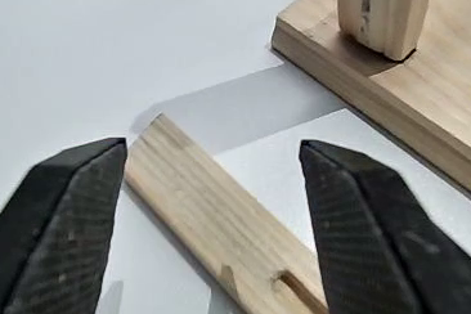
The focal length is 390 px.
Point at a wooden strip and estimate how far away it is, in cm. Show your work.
Location: (260, 263)
Endpoints: (233, 297), (296, 239)
Size in the image = sqrt((296 - 233)^2 + (297 - 239)^2) = 86 px
Real size ≈ 3.7 cm
Depth = focal length * real size / size in the image = 390 * 3.7 / 86 = 16.8 cm
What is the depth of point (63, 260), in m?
0.064
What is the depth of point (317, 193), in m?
0.091
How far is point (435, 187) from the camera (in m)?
0.190
